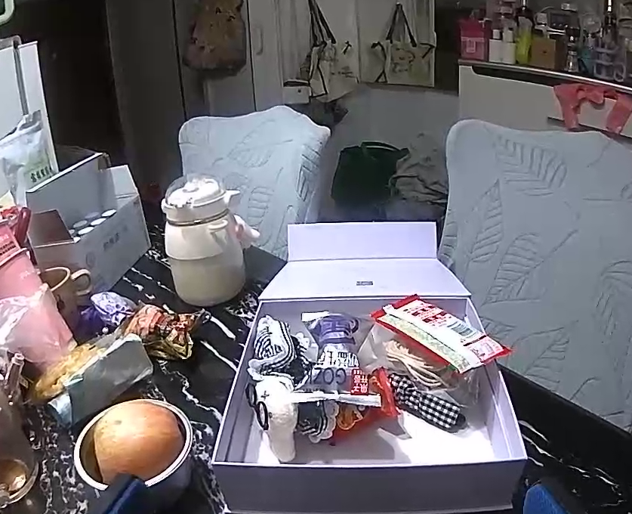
**Let me check the distance from point (426, 472) to point (69, 44). Measure in metres. Round it. Number only.**
4.01

**Let me check the distance from point (32, 149) to point (274, 226). Measure in metres. Round it. Number only.**
0.44

**Let me check the distance from point (162, 494) to point (91, 334). Measure in metres. Round it. Number only.**
0.33

**Where along the depth axis is point (137, 134), counting from the camera in metres? Round it. Number only.**
3.58

**Guess how far point (69, 44) is from the lens. Measure in metres. Round it. Number only.**
3.12

